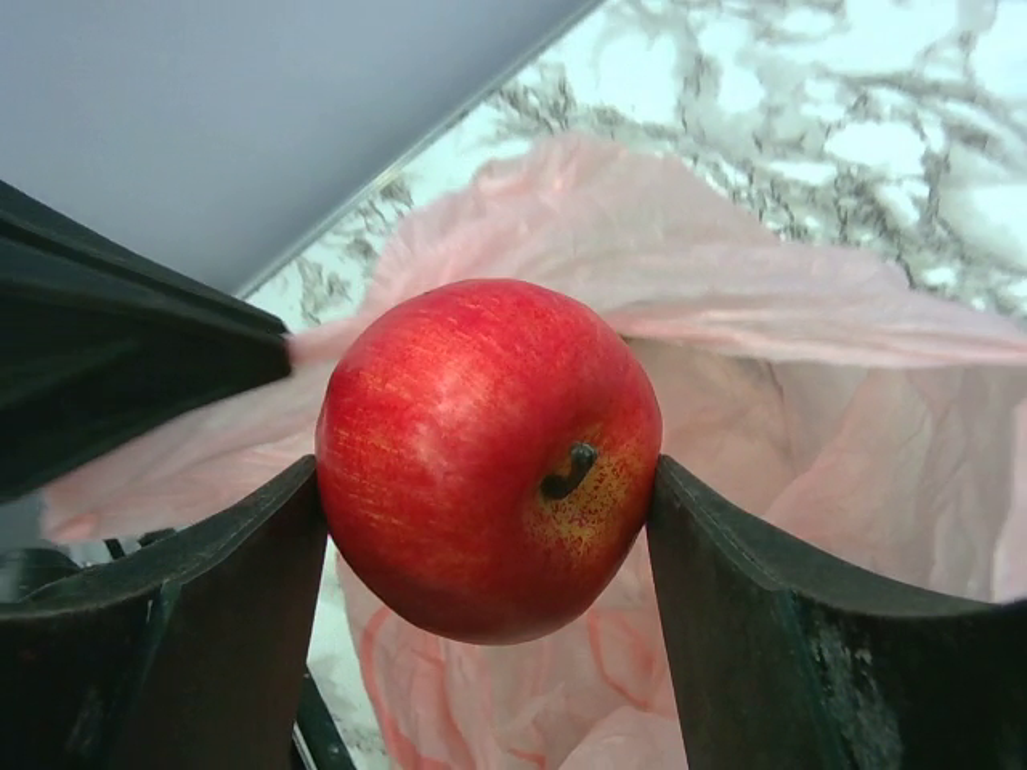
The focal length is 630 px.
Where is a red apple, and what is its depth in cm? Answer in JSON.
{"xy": [490, 429], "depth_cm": 10.8}
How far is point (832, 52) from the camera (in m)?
0.419
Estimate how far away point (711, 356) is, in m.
0.353
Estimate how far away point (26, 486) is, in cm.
14.2
